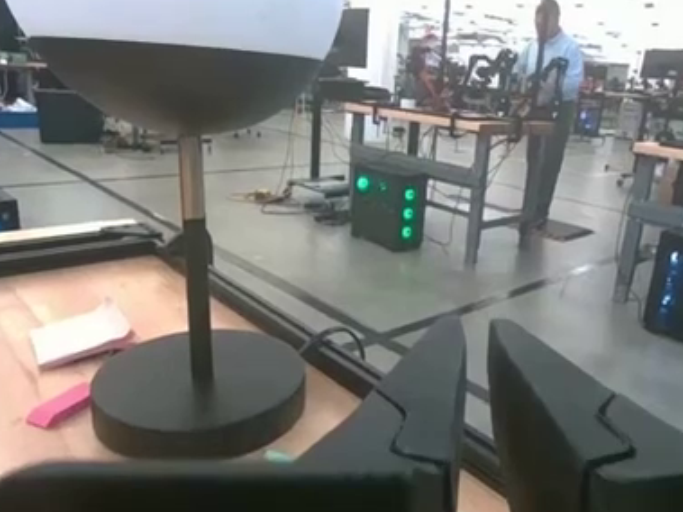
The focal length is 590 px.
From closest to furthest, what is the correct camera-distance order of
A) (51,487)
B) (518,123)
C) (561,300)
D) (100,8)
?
(51,487), (100,8), (561,300), (518,123)

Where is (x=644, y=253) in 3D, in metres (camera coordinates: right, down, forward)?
(1.794, -0.018, 3.241)

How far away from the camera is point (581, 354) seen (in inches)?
95.25

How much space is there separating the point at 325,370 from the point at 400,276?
2.82m

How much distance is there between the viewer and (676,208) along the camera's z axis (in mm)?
2879

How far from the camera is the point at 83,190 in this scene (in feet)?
14.09

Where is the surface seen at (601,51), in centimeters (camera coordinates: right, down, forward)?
(233.1, -184.2, 496.8)

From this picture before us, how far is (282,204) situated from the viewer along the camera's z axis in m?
4.72

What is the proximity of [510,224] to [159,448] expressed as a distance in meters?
3.98

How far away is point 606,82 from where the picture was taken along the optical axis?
484.5 centimetres

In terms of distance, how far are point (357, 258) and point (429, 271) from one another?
45.3 centimetres

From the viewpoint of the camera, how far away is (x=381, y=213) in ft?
12.32

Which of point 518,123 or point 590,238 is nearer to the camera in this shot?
point 518,123

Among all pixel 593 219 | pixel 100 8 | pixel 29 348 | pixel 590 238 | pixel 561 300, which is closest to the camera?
pixel 100 8

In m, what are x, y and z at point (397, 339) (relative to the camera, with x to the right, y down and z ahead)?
(0.250, 0.363, 2.517)

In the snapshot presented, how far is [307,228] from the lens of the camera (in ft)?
13.69

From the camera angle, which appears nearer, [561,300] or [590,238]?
[561,300]

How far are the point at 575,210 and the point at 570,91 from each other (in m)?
1.44

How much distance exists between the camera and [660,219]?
9.469 ft

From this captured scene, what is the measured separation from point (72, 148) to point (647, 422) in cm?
626.7

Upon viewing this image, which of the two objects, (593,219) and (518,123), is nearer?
(518,123)

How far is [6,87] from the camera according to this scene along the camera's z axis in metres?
5.69

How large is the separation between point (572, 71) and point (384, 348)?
230.3cm
